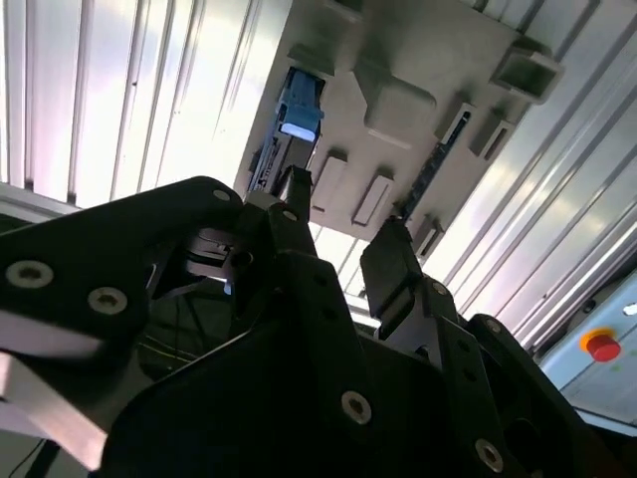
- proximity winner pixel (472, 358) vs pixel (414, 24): pixel (472, 358)
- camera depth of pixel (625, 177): 37.5 centimeters
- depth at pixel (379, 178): 35.5 centimeters
